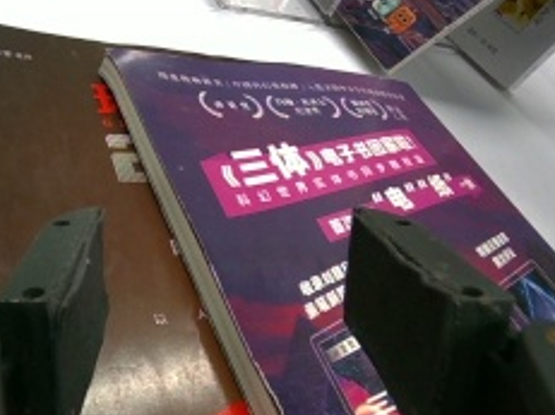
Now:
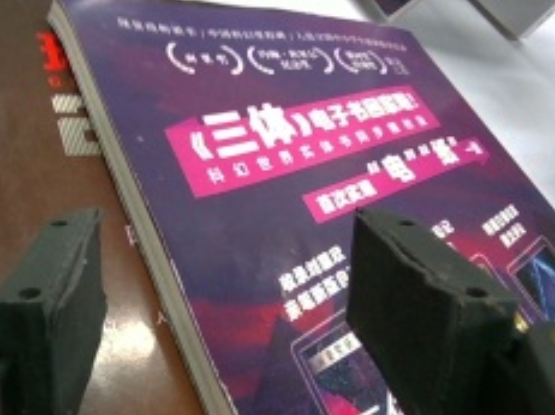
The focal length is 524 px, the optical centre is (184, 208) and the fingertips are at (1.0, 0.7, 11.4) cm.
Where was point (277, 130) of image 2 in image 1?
[293, 165]
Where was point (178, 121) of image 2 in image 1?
[211, 155]
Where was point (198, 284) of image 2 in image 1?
[233, 285]
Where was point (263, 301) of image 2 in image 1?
[286, 302]
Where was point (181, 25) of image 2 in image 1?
[210, 77]
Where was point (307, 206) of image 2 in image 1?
[321, 228]
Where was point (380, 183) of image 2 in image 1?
[384, 210]
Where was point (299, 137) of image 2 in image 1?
[312, 171]
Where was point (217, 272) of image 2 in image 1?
[247, 277]
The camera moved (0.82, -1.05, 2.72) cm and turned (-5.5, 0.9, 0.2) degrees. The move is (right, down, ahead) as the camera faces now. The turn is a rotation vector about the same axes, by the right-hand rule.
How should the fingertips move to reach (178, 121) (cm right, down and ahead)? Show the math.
In image 1: (211, 155)
Lens distortion: small
Corrected for the turn = (211, 155) rotated by (5.5, -0.9, -0.2) degrees = (203, 103)
Disparity in x = 203 − 178 = 25 px
Pixels from centre = 203 − 184 = 19 px
Depth = (focal length × move right − pixels from centre × move ahead) ÷ disparity = (524 × 0.82 − 19 × 2.72) ÷ 25 = (429.68 − 51.68) ÷ 25 = 378 ÷ 25 = 15.1 cm
Right of the camera = (x − centre x) × depth ÷ focal length = (178 − 184) × 15.1 ÷ 524 = -0.2 cm
Down from the camera = (y − centre y) × depth ÷ focal length = (121 − 208) × 15.1 ÷ 524 = -2.5 cm
From the fingertips = (right, down, depth) − fingertips = (-0.2, -2.5, 15.1) − (1.0, 0.7, 11.4) = (-1.2, -3.2, 3.7) cm
Between the fingers? no
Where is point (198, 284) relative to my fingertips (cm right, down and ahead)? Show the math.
In image 1: (233, 285)
Lens distortion: small
Corrected for the turn = (233, 285) rotated by (5.5, -0.9, -0.2) degrees = (224, 234)
Disparity in y = 234 − 284 = -50 px
Pixels from centre = 234 − 208 = 26 px
Depth = (focal length × move down − pixels from centre × move ahead) ÷ disparity = (524 × (-1.05) − 26 × 2.72) ÷ (-50) = (-550.2 − 70.72) ÷ (-50) = -620.92 ÷ (-50) = 12.4 cm
Right of the camera = (x − centre x) × depth ÷ focal length = (198 − 184) × 12.4 ÷ 524 = 0.3 cm
Down from the camera = (y − centre y) × depth ÷ focal length = (284 − 208) × 12.4 ÷ 524 = 1.8 cm
From the fingertips = (right, down, depth) − fingertips = (0.3, 1.8, 12.4) − (1.0, 0.7, 11.4) = (-0.7, 1.1, 1.0) cm
Between the fingers? maybe
